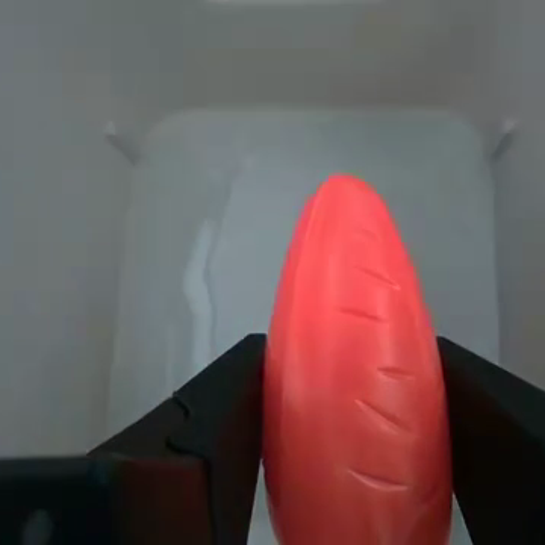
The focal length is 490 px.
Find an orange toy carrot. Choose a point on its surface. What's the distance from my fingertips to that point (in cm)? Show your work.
Where the fingertips would meet: at (353, 363), depth ≈ 11.0 cm
Orange toy carrot: at (353, 356), depth ≈ 7.8 cm
Ahead = object depth − fingertip depth = 7.8 − 11.0 = -3.2 cm
Right of the fingertips ≈ -0.3 cm
Down from the fingertips ≈ -0.6 cm
Straight-line distance = √(ahead² + right² + down²) = √((-3.2)² + (-0.3)² + (-0.6)²) = 3.3 cm
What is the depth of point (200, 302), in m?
0.158
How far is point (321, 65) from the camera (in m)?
0.145
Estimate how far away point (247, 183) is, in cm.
16.3
